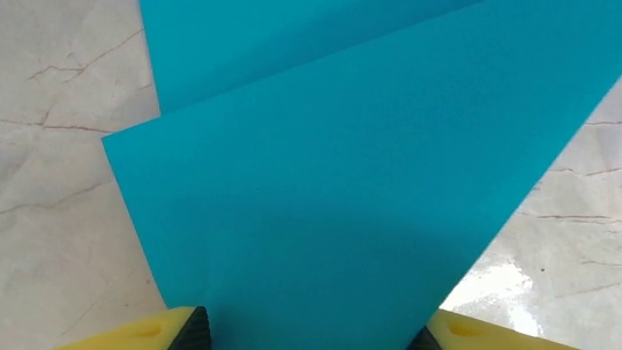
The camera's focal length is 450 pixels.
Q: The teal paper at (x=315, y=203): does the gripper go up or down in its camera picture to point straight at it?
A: Up
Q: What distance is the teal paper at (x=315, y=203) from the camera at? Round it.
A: 3 in
